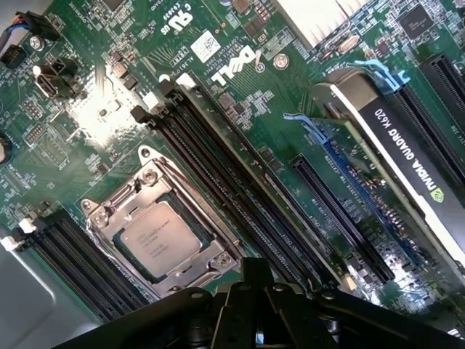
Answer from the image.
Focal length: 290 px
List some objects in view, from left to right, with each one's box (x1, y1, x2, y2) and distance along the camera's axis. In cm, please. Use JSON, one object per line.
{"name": "green computer motherboard", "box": [0, 0, 465, 334], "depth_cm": 17.6}
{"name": "silver CPU processor", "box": [81, 146, 242, 300], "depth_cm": 17.7}

